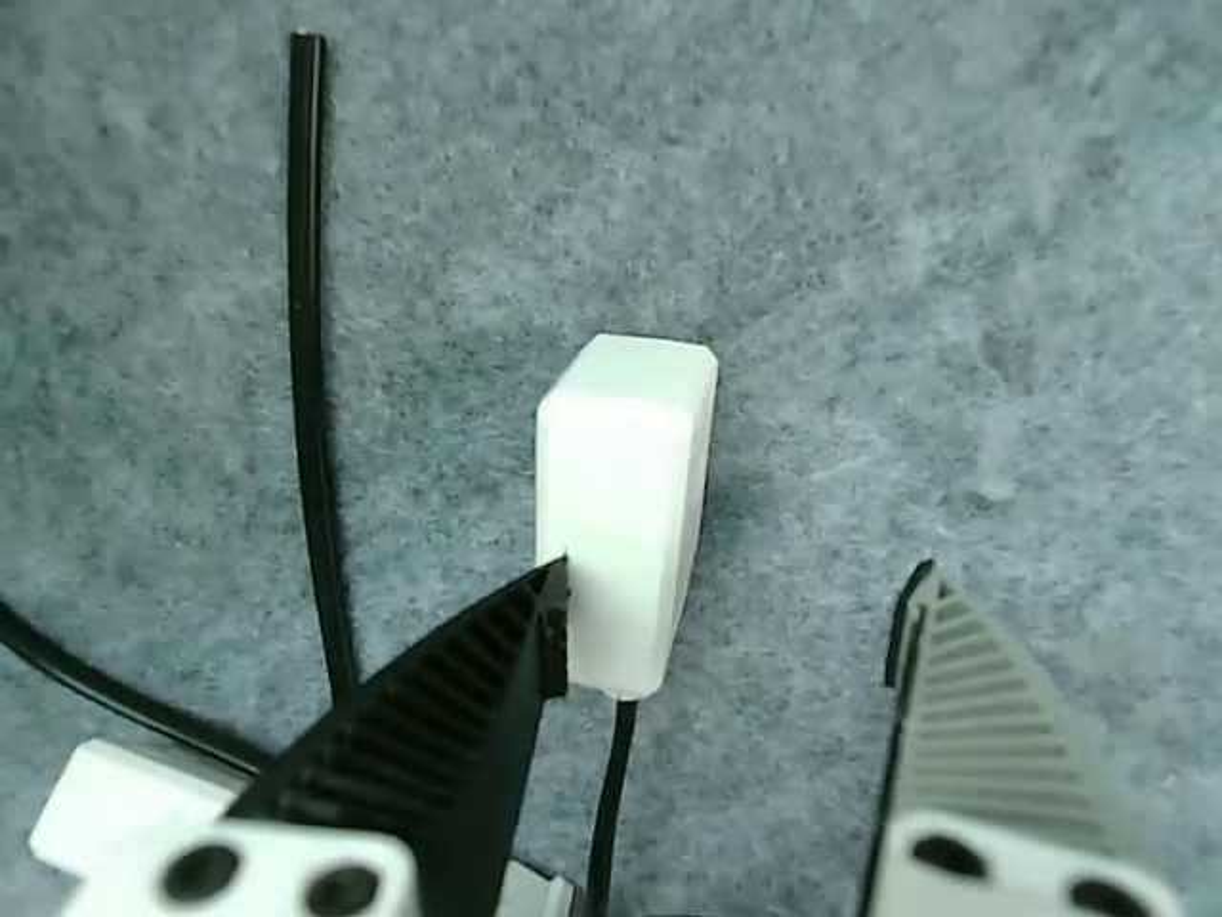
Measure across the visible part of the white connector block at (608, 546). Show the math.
Actual size ≈ 5.4 cm
Edge pixels: (591, 689), (635, 336)
Apparent size = √((635 − 591)² + (689 − 336)²) = 356 px
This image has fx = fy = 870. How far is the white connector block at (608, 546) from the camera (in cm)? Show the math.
Distance = focal length × actual size / apparent size = 870 × 5.4 / 356 = 13.2 cm
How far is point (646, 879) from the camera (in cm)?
16.9
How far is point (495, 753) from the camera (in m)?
0.10
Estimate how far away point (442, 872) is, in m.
0.08
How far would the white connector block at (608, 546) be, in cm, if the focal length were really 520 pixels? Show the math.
Distance = focal length × actual size / apparent size = 520 × 5.4 / 356 = 7.9 cm
